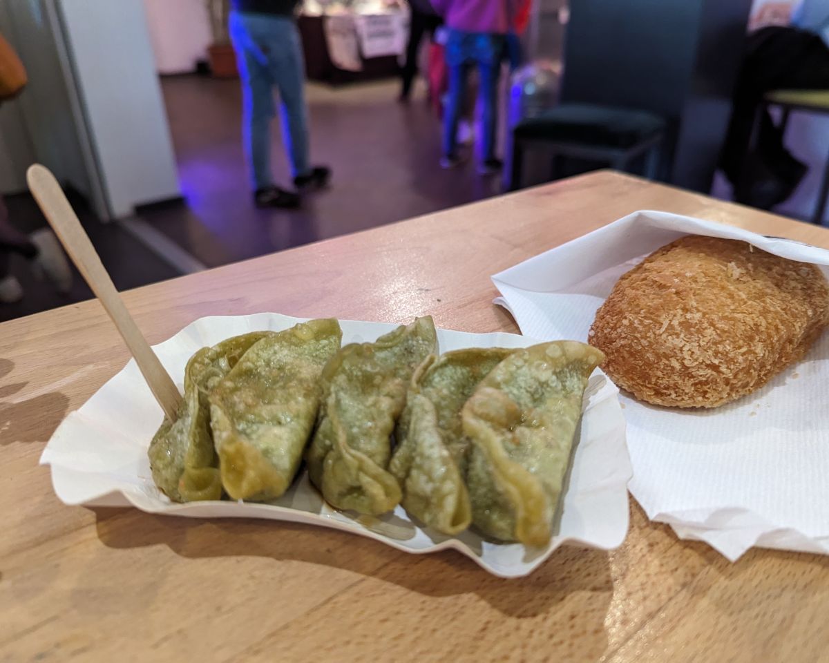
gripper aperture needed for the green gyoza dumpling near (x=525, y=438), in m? 0.036 m
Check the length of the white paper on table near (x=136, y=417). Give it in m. 0.185 m
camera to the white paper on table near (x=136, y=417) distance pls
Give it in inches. 11.6 in
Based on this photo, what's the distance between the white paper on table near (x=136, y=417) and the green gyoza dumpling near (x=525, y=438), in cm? 13.0 cm
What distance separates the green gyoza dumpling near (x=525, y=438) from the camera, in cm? 28.2 cm
